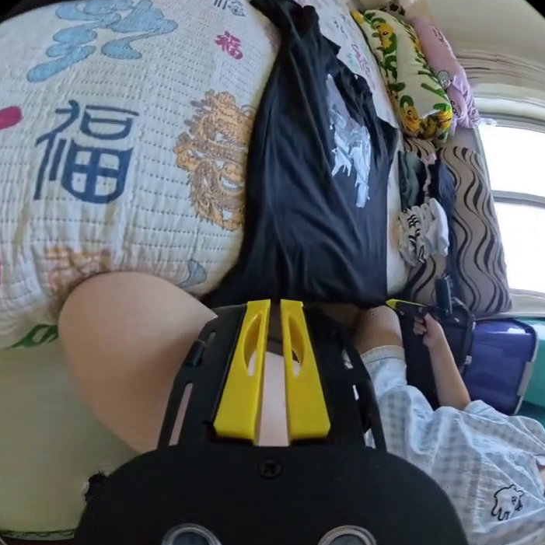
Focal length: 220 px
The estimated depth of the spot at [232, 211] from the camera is 23 centimeters.
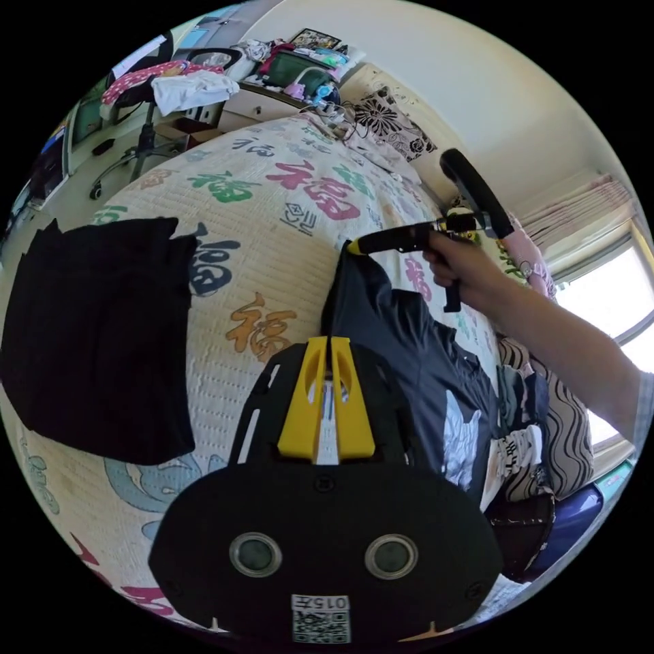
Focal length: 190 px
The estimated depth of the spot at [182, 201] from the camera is 18 centimeters.
